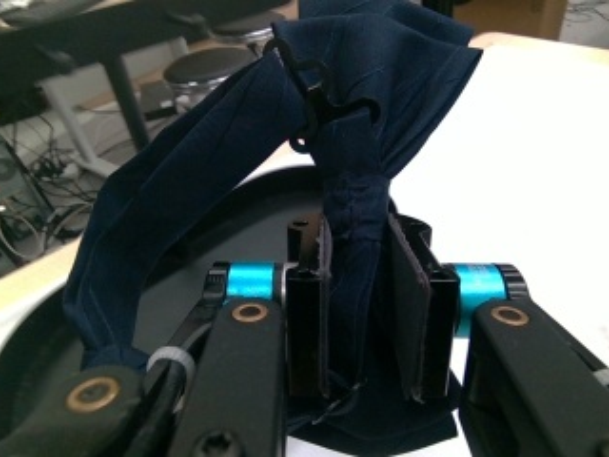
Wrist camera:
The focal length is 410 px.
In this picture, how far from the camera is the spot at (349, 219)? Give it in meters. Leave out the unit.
0.093
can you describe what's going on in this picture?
a black robot gripper with shiny blue parts is closing around a piece of dark navy fabric that has a black clip on it. there's a round black dish-like thing on the white table behind it. further back you can see stools and a tangle of cables on the floor.
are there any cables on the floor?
yes, there's a messy bunch of cables on the floor at the left.
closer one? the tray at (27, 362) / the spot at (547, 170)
tray at (27, 362)
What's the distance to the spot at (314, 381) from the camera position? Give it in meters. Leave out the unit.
0.079
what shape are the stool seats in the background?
round
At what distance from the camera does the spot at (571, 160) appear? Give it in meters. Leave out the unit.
0.383
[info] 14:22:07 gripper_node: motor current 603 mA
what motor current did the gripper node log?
it logged a motor current of 603 mA.
